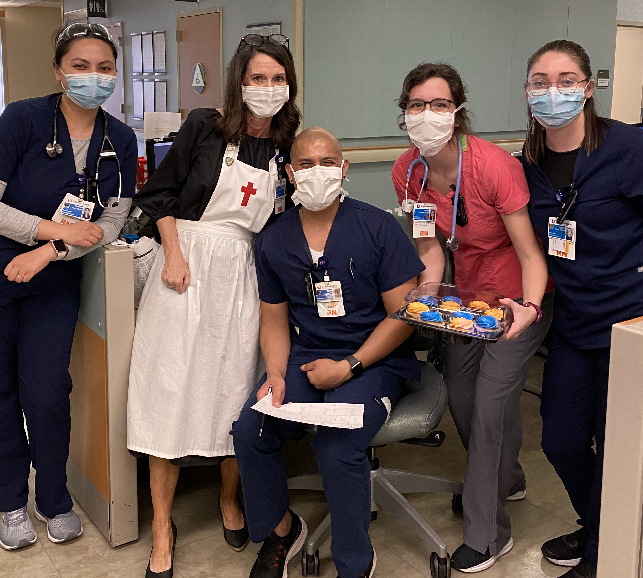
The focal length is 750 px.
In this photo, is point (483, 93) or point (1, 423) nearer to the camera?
point (1, 423)

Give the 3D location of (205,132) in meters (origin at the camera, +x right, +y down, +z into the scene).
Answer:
(-0.34, -0.46, 2.24)

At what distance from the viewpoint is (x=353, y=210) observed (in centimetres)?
223

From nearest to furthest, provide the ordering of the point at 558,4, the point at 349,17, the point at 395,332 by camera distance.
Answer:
the point at 395,332
the point at 349,17
the point at 558,4

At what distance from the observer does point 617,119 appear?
368 inches

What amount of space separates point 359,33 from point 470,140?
321 centimetres

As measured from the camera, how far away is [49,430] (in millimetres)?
2351

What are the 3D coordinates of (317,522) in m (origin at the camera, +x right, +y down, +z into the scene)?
(-0.02, 0.79, 2.54)

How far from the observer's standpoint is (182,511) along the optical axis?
264 cm

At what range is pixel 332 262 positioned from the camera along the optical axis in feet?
7.13

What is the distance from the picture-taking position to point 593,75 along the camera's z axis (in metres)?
6.25

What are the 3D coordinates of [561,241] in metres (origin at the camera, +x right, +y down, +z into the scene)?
(0.65, -0.13, 2.04)

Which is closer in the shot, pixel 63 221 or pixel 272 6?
pixel 63 221

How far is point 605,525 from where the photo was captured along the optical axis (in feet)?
4.94

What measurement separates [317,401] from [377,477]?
1.44 feet

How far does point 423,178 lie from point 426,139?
13 centimetres

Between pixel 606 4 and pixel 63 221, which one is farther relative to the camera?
pixel 606 4

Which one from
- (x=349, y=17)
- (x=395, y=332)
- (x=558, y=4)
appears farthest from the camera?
(x=558, y=4)

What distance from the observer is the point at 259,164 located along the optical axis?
7.39ft

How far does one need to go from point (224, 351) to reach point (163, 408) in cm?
24

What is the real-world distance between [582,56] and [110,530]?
2.00 metres

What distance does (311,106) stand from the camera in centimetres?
508

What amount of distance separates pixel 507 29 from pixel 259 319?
4406mm
